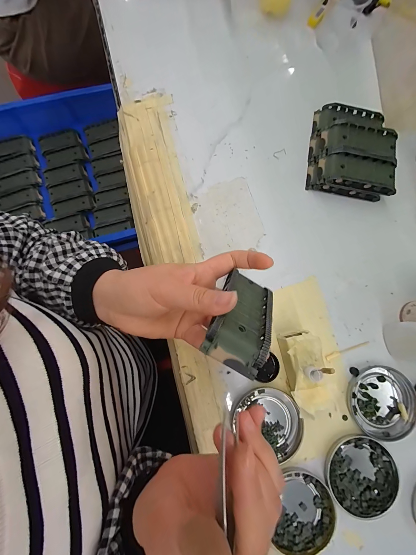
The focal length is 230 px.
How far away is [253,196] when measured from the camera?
0.321 meters

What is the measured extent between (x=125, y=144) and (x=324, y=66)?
0.334 metres

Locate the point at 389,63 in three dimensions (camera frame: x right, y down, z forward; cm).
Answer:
(28.5, -33.6, 36.2)

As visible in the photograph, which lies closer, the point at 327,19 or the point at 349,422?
the point at 349,422

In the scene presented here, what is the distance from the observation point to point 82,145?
1.904ft

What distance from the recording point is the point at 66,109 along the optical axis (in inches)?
21.20

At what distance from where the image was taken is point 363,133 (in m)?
0.307

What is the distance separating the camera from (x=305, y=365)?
24.8 centimetres

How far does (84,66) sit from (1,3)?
183 mm

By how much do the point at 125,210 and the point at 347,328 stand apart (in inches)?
19.69

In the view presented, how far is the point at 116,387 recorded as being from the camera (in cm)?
25.7

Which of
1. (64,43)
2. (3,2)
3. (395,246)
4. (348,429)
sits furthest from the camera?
(64,43)

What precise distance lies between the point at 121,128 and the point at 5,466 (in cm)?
39.0

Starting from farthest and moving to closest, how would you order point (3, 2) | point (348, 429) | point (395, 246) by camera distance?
1. point (3, 2)
2. point (395, 246)
3. point (348, 429)

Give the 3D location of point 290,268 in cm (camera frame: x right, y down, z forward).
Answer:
(10.9, -1.3, 30.4)

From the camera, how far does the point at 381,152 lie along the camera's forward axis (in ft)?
0.973

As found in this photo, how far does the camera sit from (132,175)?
0.316m

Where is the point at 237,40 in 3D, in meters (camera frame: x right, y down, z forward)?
(0.048, -0.380, 0.370)

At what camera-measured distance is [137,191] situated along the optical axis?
0.311 metres

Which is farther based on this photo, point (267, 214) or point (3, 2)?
point (3, 2)

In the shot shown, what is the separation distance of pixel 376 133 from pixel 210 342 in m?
0.359

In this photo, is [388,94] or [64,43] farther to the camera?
[64,43]

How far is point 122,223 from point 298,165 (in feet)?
1.277
